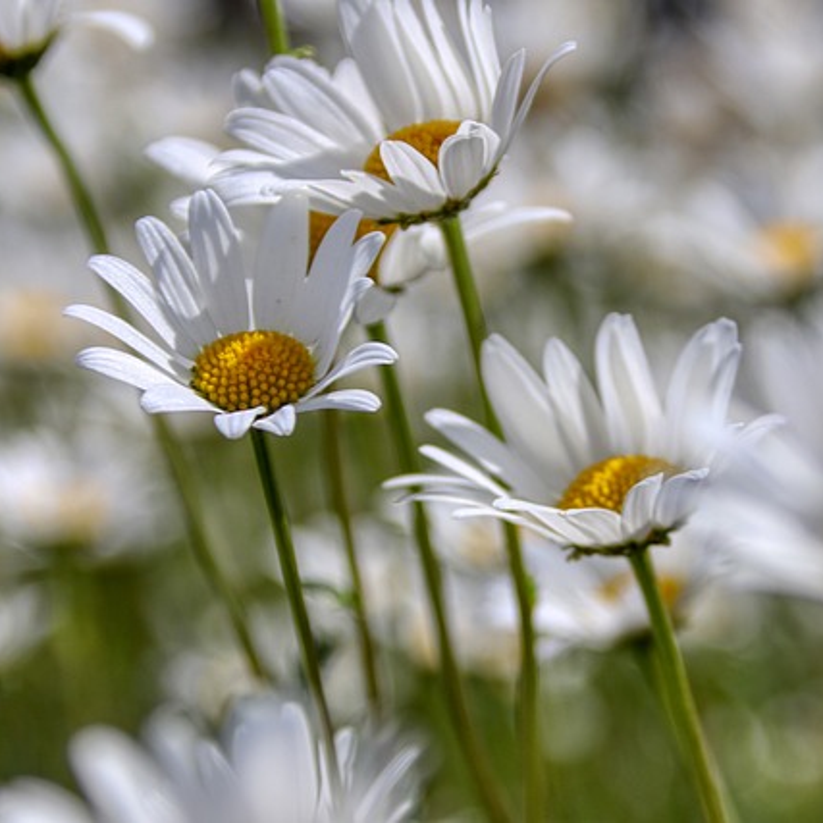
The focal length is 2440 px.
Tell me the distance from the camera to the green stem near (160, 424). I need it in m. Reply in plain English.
The depth is 0.313 meters.

